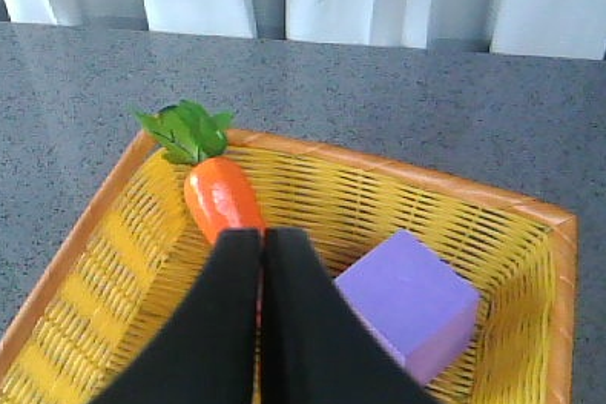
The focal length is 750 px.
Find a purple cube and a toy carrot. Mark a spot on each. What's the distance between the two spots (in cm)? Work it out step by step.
Purple cube: pixel (413, 301), depth ≈ 42.1 cm
Toy carrot: pixel (220, 194), depth ≈ 47.9 cm
Difference across the image ≈ 12.2 cm
Depth difference = 47.9 - 42.1 = 5.8 cm
Distance = √(difference across the image² + depth difference²) = √(12.2² + 5.8²) = 13.5 cm
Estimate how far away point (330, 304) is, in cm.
8.6
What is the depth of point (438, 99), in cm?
63.2
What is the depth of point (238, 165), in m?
0.51
